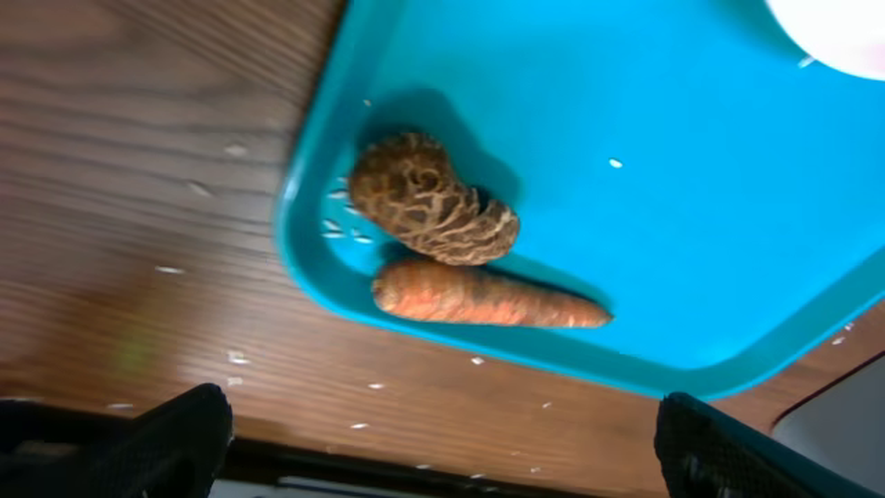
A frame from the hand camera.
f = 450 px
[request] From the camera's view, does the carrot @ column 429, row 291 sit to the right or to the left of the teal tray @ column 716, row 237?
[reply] left
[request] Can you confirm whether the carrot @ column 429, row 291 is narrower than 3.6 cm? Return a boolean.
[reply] True
